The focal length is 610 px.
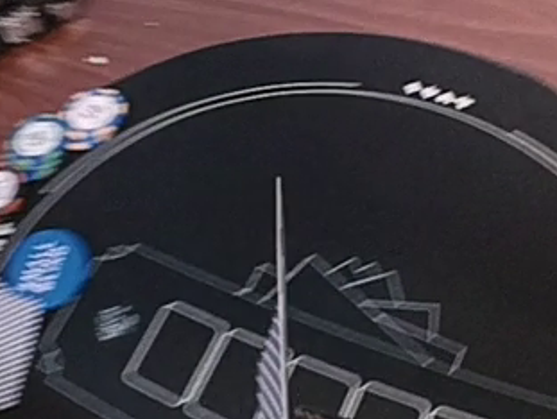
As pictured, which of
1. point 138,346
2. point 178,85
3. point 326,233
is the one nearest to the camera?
point 138,346

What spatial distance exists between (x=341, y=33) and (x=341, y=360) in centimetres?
21.7

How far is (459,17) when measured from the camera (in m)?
0.40

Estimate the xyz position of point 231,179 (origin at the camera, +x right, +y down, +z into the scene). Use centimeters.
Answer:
(-2.6, -1.7, 34.4)

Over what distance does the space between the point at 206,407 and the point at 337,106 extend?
0.625 ft

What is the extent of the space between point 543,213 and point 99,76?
0.30 meters

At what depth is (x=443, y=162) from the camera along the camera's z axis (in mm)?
337

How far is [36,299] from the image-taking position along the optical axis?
0.31 metres

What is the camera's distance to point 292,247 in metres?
0.32

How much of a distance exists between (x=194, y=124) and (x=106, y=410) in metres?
0.18

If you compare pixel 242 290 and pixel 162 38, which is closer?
pixel 242 290

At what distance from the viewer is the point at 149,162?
355 mm

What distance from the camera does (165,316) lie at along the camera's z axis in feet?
1.01

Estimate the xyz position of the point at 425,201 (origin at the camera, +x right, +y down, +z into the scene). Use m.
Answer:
(0.080, -0.004, 0.325)

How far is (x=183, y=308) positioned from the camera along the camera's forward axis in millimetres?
308

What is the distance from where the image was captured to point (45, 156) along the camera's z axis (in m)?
0.35

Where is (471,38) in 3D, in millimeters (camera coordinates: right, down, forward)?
(131, -113, 383)

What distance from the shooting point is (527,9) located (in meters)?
0.39

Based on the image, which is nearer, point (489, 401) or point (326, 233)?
point (489, 401)

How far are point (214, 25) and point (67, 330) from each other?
22.9 centimetres

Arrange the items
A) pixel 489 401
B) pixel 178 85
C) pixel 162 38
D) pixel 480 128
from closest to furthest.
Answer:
pixel 489 401 → pixel 480 128 → pixel 178 85 → pixel 162 38

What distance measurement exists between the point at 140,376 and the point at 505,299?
0.19 meters
